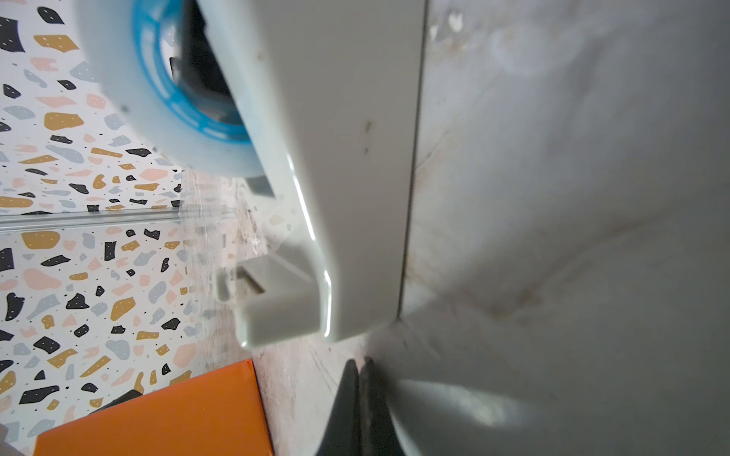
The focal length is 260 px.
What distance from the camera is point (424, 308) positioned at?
2.89 inches

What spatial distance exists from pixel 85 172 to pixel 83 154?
0.070 metres

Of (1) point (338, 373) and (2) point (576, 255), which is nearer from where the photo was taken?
(2) point (576, 255)

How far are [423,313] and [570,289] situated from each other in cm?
3.6

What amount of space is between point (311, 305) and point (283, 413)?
0.524ft

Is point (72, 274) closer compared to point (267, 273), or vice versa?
point (267, 273)

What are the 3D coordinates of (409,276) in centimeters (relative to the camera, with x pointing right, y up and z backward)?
(1.5, -1.4, -7.7)

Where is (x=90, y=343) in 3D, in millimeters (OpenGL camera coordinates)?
(-694, -282, -657)

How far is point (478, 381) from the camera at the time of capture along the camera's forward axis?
0.063 metres

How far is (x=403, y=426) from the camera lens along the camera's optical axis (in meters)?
0.085

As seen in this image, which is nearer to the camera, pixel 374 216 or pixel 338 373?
pixel 374 216

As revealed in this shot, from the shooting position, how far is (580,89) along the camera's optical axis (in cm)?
4.3

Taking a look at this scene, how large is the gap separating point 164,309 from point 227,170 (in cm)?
91.9

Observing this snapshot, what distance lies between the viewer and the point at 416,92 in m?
0.066

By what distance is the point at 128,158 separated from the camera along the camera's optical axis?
0.594m

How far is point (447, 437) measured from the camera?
7.2 cm

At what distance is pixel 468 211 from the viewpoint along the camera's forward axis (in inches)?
2.38

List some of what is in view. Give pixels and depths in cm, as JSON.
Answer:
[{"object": "white tape dispenser", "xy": [346, 158], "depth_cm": 5.9}]
